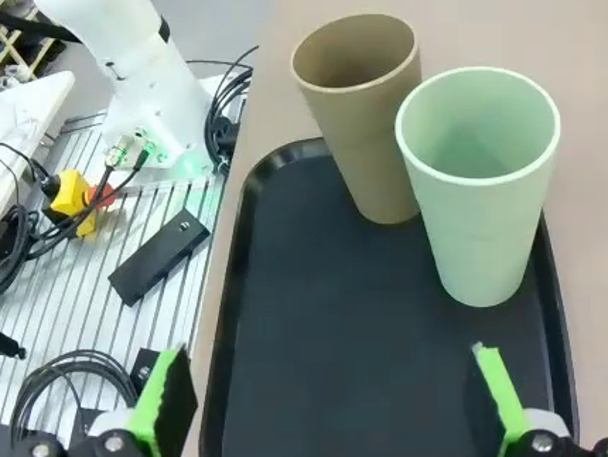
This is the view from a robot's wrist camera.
the surface at 143,221 depth value (mm)	735
depth excess of the surface at 109,300 over the surface at 429,270 (mm)	281
the surface at 402,16 depth from viewpoint (mm)	596
camera range to the surface at 26,253 (mm)	716
the surface at 405,79 z distance from camera (mm)	293
